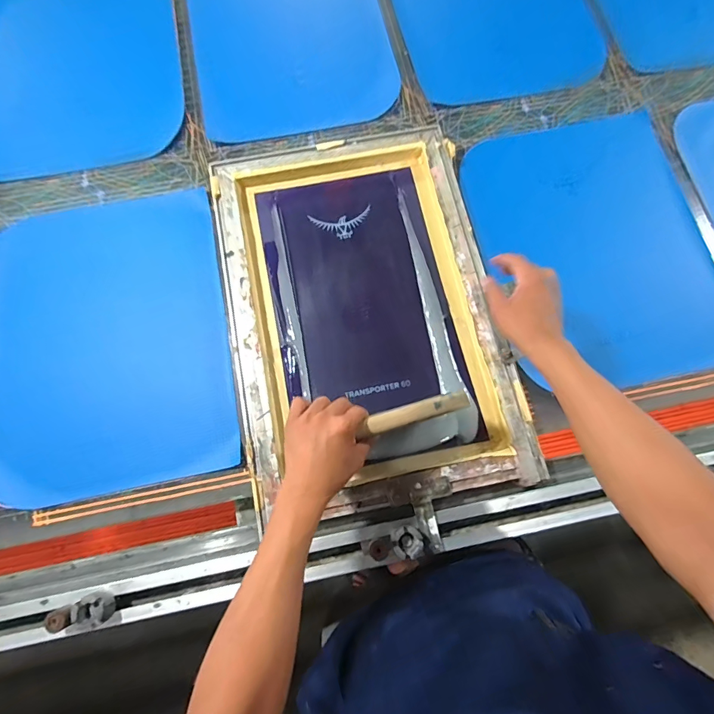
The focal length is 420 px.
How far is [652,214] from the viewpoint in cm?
68.4

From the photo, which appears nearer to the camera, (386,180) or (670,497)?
(670,497)

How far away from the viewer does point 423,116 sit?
0.747 meters

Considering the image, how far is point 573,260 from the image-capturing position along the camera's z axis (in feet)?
2.396

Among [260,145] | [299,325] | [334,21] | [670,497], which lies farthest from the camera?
[334,21]

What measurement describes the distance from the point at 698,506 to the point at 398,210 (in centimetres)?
54.8

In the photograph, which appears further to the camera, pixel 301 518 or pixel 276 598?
pixel 301 518

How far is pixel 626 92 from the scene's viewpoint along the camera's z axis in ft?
2.458

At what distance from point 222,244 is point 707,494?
65.4cm

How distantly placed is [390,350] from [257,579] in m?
0.359

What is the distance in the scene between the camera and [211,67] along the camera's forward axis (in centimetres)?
79.1

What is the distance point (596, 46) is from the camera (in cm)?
77.7

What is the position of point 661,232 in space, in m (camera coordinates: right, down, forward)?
(0.494, -0.201, 0.677)

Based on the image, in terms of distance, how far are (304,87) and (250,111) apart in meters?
0.113

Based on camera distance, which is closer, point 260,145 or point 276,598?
point 276,598

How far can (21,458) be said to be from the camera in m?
0.600

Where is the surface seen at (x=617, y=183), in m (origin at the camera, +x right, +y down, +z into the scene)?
(0.441, -0.294, 0.707)

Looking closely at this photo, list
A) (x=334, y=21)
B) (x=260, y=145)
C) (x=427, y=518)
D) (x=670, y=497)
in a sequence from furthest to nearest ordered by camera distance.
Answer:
(x=334, y=21) → (x=260, y=145) → (x=427, y=518) → (x=670, y=497)

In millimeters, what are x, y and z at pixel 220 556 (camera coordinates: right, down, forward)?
(-182, 267, 559)

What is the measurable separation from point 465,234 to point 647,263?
309 millimetres

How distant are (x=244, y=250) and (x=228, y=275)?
0.047 metres

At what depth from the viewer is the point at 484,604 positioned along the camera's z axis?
44.2 centimetres

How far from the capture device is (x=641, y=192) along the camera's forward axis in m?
0.698
